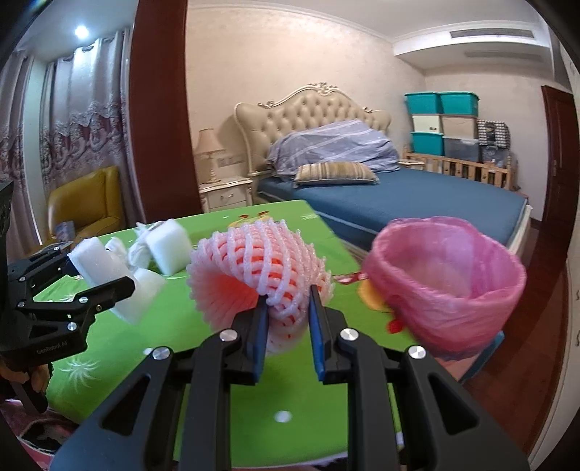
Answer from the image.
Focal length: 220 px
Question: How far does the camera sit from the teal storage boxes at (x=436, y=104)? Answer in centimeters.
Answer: That's 222.6 centimeters.

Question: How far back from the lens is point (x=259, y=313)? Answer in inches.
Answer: Point (x=259, y=313) sits about 3.6 inches away.

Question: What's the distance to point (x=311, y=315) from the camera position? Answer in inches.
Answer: Maybe 3.7 inches.

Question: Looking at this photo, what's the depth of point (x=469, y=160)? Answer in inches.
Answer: Roughly 82.5 inches from the viewpoint.

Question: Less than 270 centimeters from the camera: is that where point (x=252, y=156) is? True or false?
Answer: True

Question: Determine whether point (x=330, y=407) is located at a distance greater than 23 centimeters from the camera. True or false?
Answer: False

